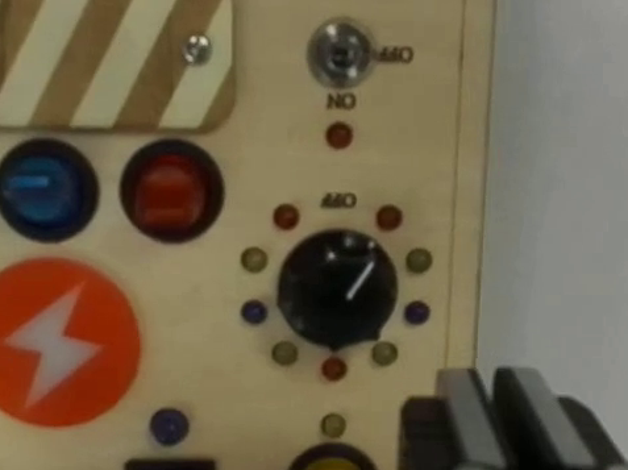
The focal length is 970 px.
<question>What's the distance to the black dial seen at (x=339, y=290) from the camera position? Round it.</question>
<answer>0.21m</answer>
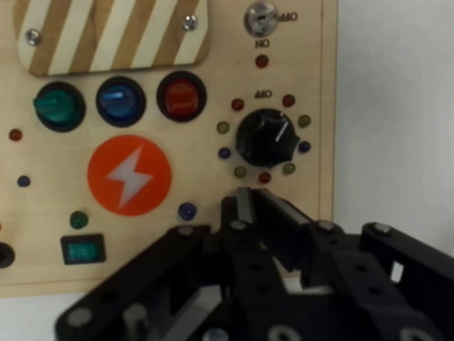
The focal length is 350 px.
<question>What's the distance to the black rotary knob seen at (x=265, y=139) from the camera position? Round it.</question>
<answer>0.15m</answer>
